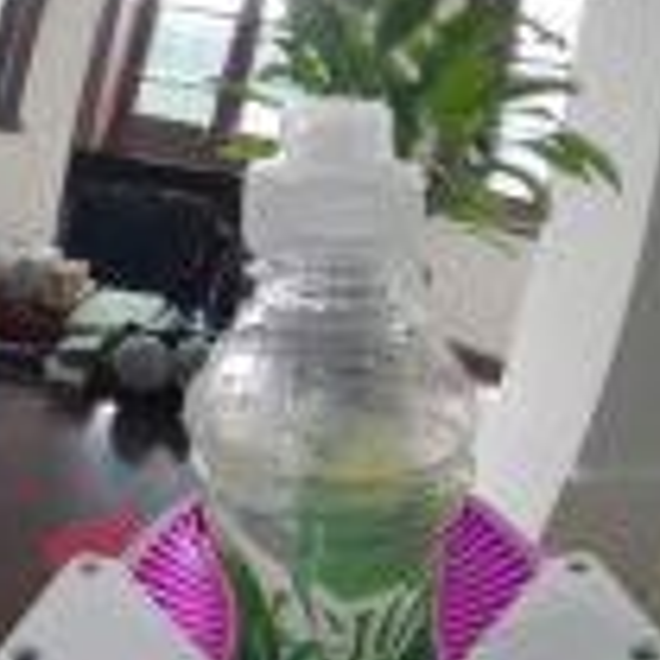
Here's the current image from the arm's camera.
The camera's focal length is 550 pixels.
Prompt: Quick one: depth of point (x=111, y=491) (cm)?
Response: 34.8 cm

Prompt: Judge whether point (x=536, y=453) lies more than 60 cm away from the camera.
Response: yep

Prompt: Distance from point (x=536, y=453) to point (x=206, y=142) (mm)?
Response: 3090 mm

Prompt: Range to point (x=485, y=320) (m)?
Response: 3.381 m

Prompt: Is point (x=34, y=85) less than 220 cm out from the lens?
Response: nope

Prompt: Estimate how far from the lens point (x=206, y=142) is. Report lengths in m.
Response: 3.518 m

